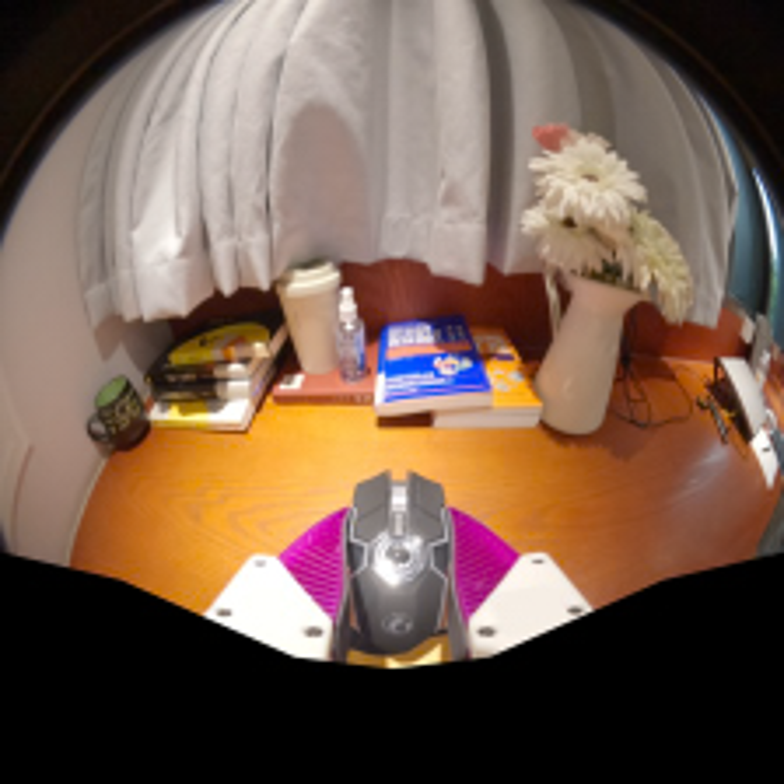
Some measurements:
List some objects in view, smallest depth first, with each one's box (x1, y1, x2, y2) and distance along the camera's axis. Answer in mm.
1. white flower: [528, 136, 648, 228], 177 mm
2. white flower: [522, 206, 609, 273], 242 mm
3. white vase: [536, 276, 644, 434], 343 mm
4. beige coffee cup: [276, 259, 340, 374], 371 mm
5. orange book: [434, 326, 542, 427], 380 mm
6. clear spray bottle: [336, 287, 368, 382], 408 mm
7. yellow black book: [147, 312, 287, 388], 412 mm
8. blue book: [374, 315, 494, 416], 421 mm
9. yellow black book: [168, 312, 284, 368], 421 mm
10. red book: [273, 340, 378, 406], 444 mm

